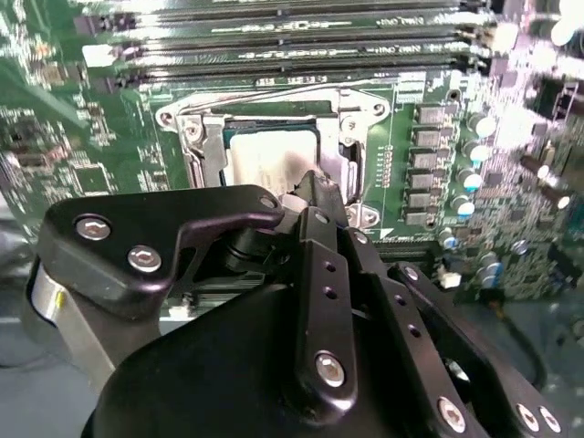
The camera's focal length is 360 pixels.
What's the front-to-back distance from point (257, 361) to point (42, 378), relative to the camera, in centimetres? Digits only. 12.4
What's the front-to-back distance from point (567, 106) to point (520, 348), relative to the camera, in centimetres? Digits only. 4.4
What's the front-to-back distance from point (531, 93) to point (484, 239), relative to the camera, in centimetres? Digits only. 4.1
